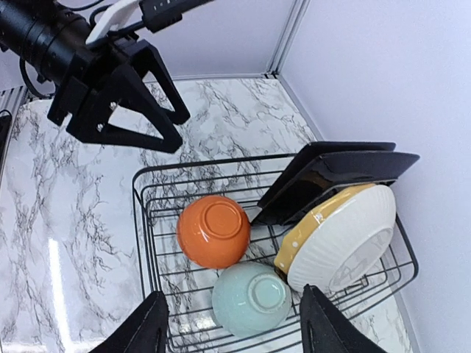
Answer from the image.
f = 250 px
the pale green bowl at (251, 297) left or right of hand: Right.
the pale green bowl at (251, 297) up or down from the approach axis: Down.
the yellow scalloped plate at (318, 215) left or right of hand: Right.
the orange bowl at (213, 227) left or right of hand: Left.
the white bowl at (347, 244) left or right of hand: Right.
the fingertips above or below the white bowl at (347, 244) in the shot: Below.
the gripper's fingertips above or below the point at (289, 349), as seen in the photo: Above.
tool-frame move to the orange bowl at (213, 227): Left 2.3 cm; down 12.6 cm; forward 20.8 cm.
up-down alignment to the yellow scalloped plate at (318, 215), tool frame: Down 7.7 cm.
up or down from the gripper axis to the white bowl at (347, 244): Down.
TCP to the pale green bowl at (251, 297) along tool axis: 12.7 cm.
